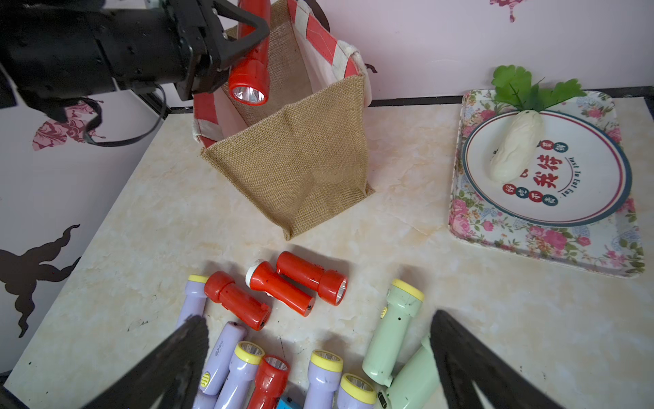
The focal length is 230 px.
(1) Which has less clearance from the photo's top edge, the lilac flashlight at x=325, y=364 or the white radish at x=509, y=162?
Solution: The white radish
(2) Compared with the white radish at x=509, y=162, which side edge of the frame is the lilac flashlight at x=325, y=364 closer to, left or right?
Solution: Left
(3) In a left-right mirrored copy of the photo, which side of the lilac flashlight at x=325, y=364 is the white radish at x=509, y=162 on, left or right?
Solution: Left
